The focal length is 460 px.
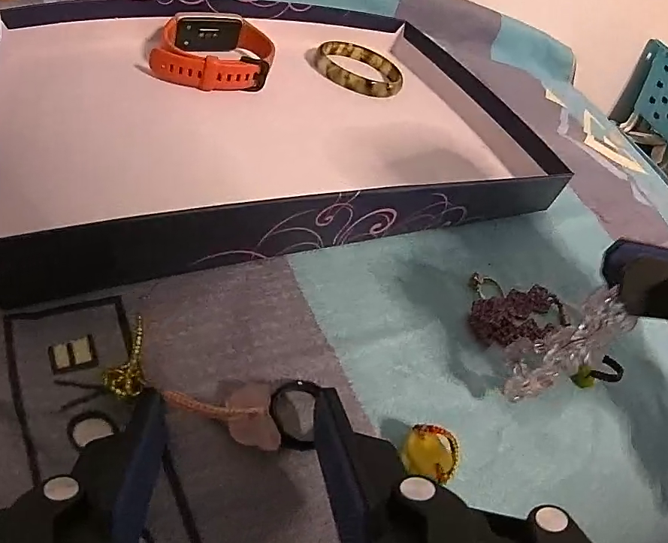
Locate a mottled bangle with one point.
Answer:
[359, 68]

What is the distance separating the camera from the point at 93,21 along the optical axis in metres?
0.21

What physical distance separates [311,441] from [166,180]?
11.4 cm

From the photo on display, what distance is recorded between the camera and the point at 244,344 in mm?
144

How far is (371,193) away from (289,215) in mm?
32

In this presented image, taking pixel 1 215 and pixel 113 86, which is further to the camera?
pixel 113 86

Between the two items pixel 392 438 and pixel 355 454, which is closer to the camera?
pixel 355 454

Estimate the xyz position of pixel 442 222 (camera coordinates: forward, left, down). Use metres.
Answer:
(0.212, -0.052, -0.023)

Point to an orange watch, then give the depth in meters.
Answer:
[213,60], 0.211 meters

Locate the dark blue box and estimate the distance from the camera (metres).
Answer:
[265,245], 0.159 metres

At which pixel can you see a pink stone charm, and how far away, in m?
[253,420], 0.127 m

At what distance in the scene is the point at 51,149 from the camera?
0.16m

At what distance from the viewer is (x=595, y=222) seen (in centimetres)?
30.0

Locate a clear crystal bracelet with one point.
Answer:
[558, 345]

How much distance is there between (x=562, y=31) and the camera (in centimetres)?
58.2

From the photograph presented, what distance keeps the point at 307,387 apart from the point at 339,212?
0.205ft

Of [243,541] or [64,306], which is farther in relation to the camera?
[64,306]

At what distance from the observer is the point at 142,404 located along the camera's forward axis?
0.334 ft

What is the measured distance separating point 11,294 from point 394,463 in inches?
4.54

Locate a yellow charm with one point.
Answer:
[430,450]

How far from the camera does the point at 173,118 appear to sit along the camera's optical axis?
20.0cm

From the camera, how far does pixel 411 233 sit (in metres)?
0.21

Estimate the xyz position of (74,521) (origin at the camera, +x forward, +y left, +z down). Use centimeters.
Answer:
(6.1, 4.2, 4.3)
